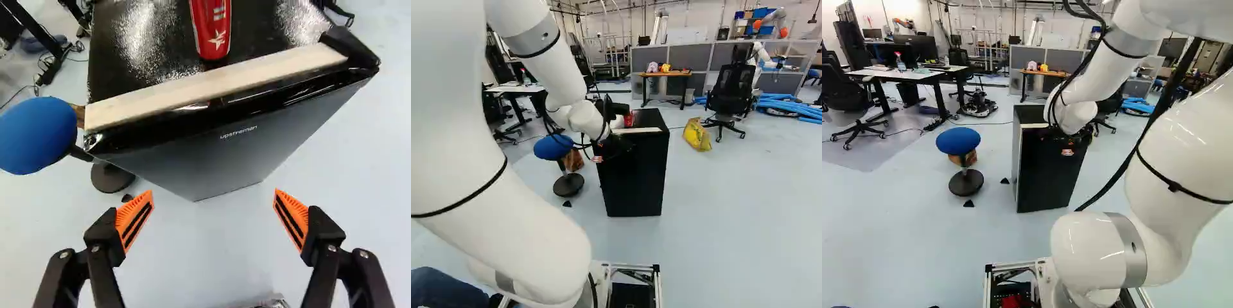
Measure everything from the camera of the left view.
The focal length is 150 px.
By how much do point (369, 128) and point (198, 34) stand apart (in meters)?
1.39

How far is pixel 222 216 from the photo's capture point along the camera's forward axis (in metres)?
0.93

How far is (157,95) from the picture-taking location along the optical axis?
242 millimetres

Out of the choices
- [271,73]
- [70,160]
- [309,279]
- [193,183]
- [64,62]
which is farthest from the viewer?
[64,62]

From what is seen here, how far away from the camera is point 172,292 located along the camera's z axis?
2.656ft

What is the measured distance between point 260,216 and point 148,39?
0.93 metres

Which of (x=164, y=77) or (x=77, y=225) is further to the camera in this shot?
(x=77, y=225)

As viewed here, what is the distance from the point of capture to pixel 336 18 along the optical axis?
1.49 m

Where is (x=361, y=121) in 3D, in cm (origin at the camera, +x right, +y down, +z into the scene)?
(106.0, -28.9, 107.6)

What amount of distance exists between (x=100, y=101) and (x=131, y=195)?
0.90m

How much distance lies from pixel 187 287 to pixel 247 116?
0.95 m

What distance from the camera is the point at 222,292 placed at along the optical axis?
795 mm

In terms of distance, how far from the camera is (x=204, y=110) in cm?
23.6

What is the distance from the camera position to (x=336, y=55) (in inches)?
9.82

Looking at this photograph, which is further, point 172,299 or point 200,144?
point 172,299

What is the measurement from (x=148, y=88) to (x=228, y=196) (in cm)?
82.1

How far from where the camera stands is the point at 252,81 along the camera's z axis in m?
0.24

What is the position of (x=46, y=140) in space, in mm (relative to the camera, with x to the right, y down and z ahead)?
(-551, -69, 497)

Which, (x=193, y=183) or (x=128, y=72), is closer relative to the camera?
(x=128, y=72)

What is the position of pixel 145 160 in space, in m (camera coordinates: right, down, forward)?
(-0.125, -0.001, 0.290)

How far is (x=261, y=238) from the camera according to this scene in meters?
0.87

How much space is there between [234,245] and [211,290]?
251 millimetres

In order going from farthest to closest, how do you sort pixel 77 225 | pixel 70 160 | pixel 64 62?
pixel 64 62
pixel 70 160
pixel 77 225
